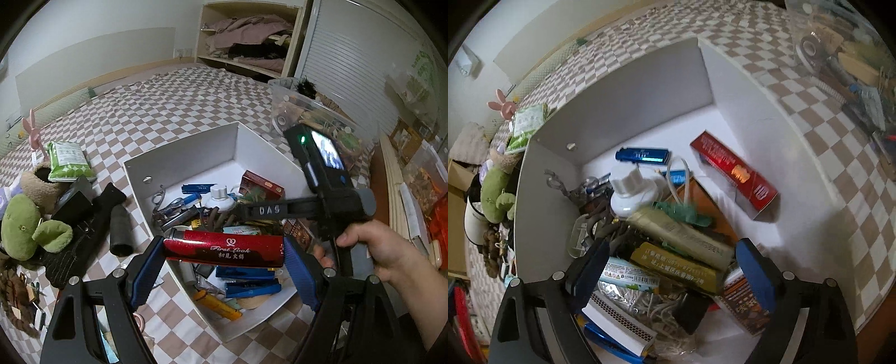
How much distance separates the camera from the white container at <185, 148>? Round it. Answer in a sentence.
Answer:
That's 33 cm.
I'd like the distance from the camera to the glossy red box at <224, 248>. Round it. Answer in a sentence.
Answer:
The depth is 10 cm.
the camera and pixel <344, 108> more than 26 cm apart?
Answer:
Yes
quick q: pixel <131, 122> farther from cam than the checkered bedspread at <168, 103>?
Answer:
No
